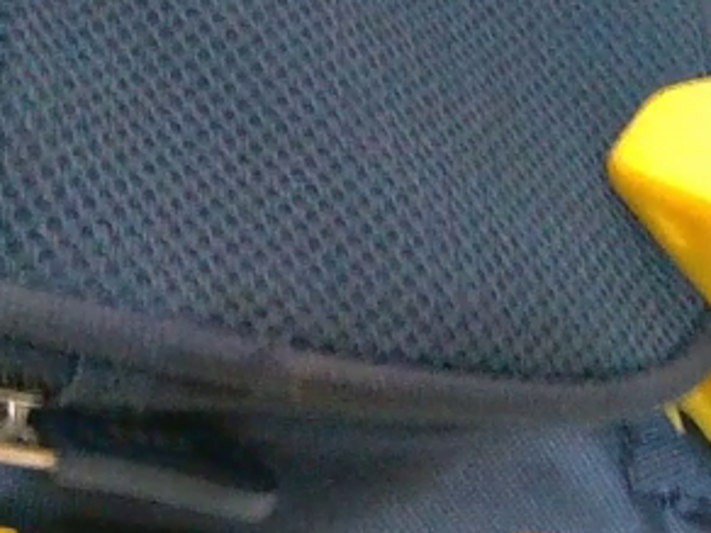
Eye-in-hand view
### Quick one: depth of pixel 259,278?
9.4 centimeters

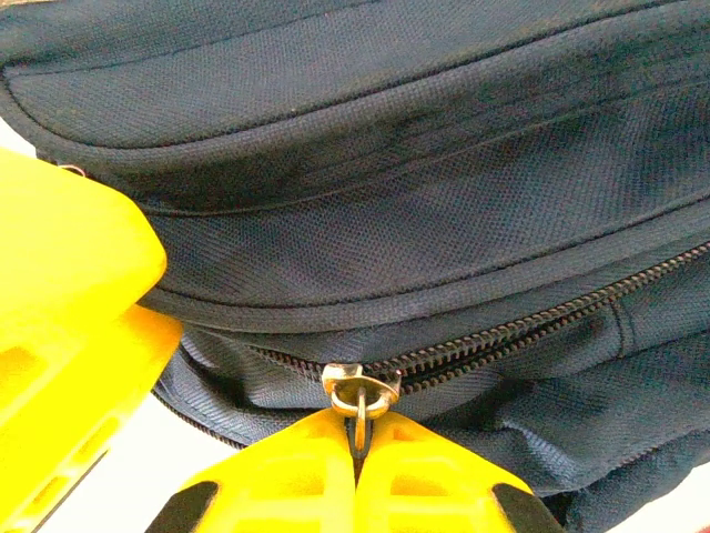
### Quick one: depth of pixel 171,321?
9.6 centimeters

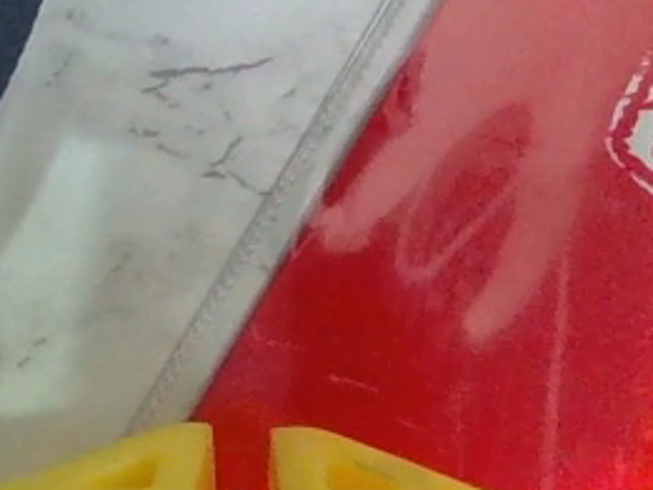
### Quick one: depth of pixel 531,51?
11.4 centimeters

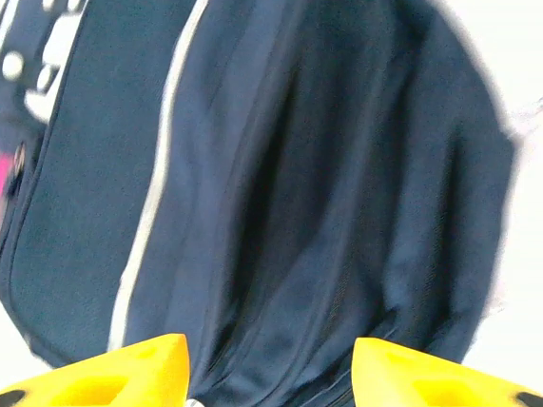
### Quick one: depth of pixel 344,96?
16.3 centimeters

